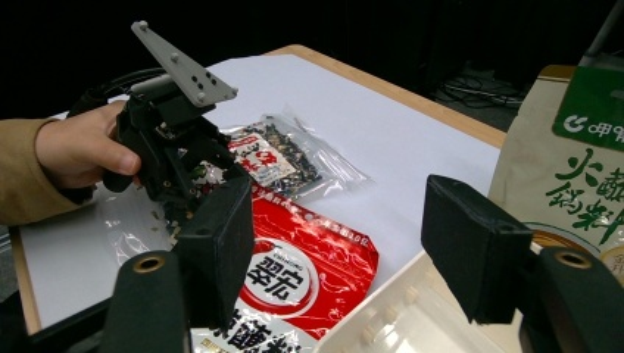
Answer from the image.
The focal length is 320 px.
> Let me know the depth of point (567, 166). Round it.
The depth is 23cm.
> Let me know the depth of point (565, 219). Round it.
The depth is 23cm.
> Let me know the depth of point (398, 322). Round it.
The depth is 25cm.
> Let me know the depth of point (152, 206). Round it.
The depth is 34cm.
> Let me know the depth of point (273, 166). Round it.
The depth is 38cm.
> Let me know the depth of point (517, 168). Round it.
The depth is 26cm.
